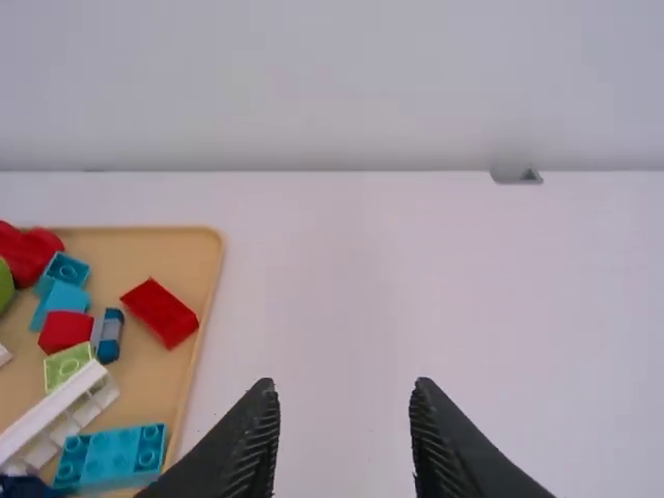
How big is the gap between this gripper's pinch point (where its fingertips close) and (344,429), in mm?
221

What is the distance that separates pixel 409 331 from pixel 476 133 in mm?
315

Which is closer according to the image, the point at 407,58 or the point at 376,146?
the point at 407,58

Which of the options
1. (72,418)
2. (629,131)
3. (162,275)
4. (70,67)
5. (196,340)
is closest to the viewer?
(72,418)

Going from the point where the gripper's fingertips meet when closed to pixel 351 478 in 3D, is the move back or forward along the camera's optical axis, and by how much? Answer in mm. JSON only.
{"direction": "forward", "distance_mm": 176}

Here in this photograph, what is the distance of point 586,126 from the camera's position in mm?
534

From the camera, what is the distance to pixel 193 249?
1.371ft

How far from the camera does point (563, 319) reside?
1.212ft

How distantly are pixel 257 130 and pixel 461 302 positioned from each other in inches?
13.16

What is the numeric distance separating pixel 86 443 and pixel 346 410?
0.176 m

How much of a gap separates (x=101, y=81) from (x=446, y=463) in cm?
56.3

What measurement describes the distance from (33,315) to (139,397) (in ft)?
0.435

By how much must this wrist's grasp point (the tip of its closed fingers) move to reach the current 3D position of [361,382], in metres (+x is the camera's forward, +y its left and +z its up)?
(0.227, -0.016, -0.068)

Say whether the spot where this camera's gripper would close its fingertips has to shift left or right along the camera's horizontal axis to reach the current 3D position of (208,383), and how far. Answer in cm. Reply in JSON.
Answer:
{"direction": "left", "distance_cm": 10.5}

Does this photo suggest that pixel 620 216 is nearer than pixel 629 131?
Yes

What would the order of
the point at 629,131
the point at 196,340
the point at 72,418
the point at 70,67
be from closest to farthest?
the point at 72,418 → the point at 196,340 → the point at 70,67 → the point at 629,131

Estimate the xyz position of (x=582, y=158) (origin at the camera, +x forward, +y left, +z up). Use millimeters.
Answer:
(568, -342, 134)

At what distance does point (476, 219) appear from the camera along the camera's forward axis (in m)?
0.472

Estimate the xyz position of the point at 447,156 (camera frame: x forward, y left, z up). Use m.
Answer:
(0.560, -0.148, 0.134)

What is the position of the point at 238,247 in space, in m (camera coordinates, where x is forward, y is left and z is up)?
(0.430, 0.109, 0.006)

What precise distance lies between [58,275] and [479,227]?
431mm

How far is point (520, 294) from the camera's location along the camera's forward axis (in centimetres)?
39.1

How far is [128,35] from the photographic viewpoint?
1.460 ft

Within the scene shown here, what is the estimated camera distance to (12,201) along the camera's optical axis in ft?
1.576

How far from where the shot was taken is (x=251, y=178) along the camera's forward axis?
0.523m

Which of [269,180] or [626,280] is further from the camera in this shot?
[269,180]

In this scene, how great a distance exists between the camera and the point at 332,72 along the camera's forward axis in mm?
479
